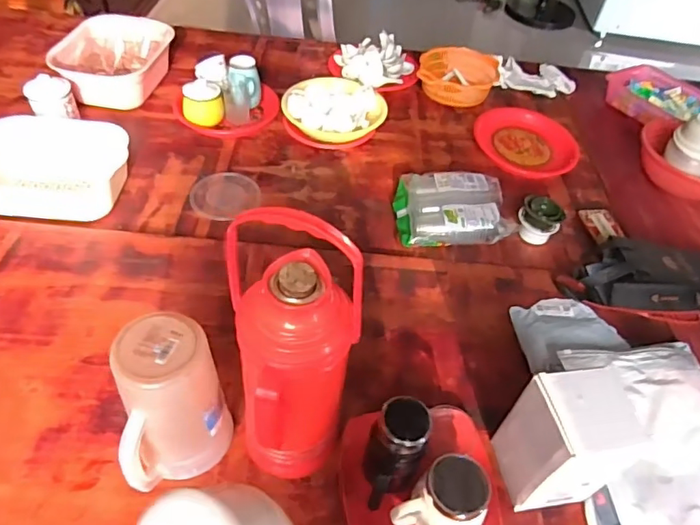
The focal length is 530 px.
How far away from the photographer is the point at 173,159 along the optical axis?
1.209m

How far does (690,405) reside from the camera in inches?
31.04

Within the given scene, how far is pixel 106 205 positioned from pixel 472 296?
744 mm

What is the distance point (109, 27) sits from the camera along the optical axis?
51.40 inches

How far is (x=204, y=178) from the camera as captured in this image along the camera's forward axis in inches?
45.68

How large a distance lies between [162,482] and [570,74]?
155.7 cm

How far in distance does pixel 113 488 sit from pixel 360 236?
2.081 feet

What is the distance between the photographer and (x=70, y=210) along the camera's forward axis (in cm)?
106.2

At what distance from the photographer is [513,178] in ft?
4.172

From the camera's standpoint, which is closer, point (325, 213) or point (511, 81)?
point (325, 213)

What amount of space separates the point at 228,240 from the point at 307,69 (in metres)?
1.081

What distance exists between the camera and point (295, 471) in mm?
712

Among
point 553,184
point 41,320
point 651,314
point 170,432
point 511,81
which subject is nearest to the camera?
point 170,432

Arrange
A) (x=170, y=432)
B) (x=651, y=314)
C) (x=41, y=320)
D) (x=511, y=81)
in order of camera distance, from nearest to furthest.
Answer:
(x=170, y=432) → (x=41, y=320) → (x=651, y=314) → (x=511, y=81)

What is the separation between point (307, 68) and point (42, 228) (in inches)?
31.97

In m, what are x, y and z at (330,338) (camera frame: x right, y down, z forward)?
(-0.021, 0.080, 0.562)

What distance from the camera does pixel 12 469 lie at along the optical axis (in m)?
0.720

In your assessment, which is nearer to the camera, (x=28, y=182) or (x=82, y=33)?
(x=28, y=182)

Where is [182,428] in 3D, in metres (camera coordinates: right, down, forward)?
(-0.206, 0.205, 0.652)

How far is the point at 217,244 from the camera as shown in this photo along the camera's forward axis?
1028 millimetres

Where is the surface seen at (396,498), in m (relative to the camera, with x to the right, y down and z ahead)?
(0.063, 0.317, 0.710)

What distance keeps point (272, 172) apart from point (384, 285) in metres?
0.411

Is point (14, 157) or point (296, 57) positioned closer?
point (14, 157)
